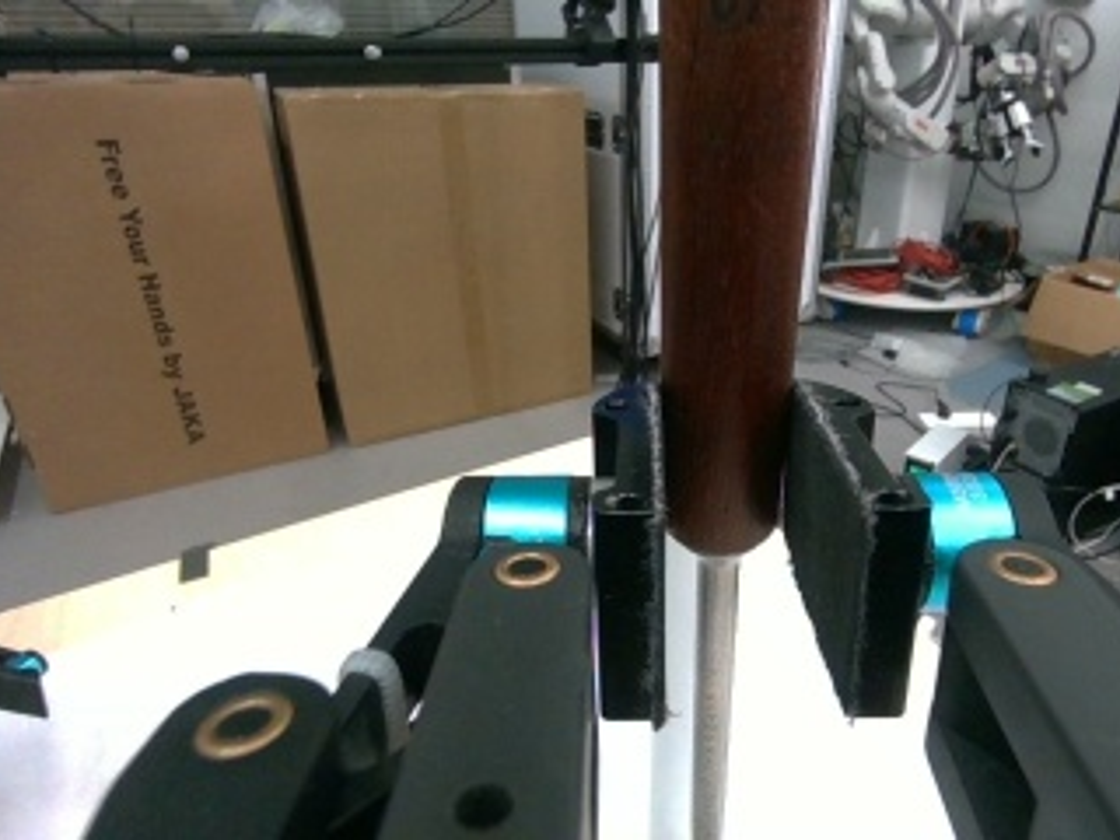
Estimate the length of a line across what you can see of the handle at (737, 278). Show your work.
Real size ≈ 1.6 cm
Edge pixels: (663, 278), (799, 278)
Size in the image = 799 - 663 = 136 px
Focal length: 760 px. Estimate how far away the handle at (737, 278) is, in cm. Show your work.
Depth = focal length × real size / size in the image = 760 × 1.6 / 136 = 8.9 cm
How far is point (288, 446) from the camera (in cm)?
202.9
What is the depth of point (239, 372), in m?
1.894
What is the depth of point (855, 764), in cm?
43.8
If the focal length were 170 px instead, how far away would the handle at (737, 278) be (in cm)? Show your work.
Depth = focal length × real size / size in the image = 170 × 1.6 / 136 = 2.0 cm
